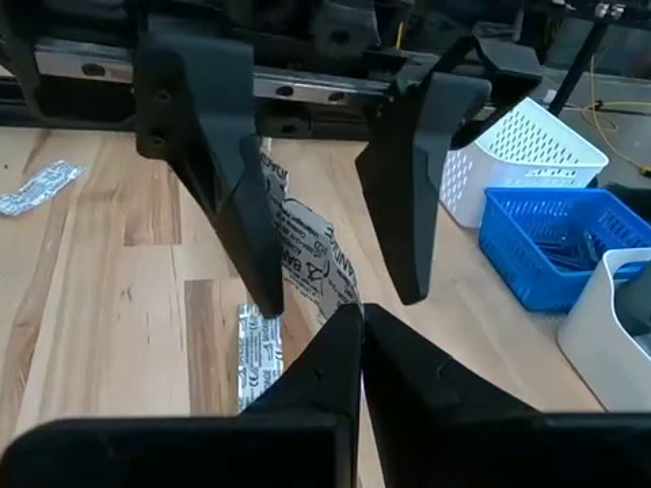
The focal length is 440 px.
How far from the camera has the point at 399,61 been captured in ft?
0.53

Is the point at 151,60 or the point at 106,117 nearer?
the point at 151,60

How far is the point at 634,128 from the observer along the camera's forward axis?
11.392 feet

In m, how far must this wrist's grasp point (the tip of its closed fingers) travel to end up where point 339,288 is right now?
0.01

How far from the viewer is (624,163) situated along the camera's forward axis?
289.7 cm

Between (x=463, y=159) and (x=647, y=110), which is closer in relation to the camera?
(x=463, y=159)

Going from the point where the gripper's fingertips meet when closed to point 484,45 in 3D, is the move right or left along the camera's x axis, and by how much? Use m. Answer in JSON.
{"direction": "right", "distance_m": 0.048}

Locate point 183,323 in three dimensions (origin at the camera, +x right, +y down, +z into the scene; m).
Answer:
(-0.096, 0.054, 0.297)

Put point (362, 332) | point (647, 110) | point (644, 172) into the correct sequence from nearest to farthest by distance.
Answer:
point (362, 332)
point (644, 172)
point (647, 110)

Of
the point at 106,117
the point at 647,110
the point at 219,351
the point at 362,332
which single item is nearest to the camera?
the point at 362,332

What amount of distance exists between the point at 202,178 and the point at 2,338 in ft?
0.69

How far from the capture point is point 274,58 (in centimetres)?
14.6

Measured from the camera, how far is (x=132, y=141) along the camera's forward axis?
1.479ft

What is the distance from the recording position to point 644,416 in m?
0.04

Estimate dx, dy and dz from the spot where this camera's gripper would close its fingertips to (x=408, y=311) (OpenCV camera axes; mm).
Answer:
(56, 34, 237)

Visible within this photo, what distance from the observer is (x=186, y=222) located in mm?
373

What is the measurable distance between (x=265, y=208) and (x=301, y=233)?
0.042 ft

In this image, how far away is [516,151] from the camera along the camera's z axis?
1.776ft

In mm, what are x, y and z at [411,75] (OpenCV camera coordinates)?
(33, -64, 167)

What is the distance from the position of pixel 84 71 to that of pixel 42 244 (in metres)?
0.25

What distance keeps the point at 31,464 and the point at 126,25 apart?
0.388ft

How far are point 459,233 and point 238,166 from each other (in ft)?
1.16

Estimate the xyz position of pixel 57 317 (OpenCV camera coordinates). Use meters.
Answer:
(-0.172, 0.048, 0.280)

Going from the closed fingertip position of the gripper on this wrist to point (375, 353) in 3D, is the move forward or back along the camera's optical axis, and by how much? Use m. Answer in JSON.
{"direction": "back", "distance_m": 0.025}

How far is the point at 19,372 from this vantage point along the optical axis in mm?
249

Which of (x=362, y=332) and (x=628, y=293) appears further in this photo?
(x=628, y=293)

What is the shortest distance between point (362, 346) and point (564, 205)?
426 mm
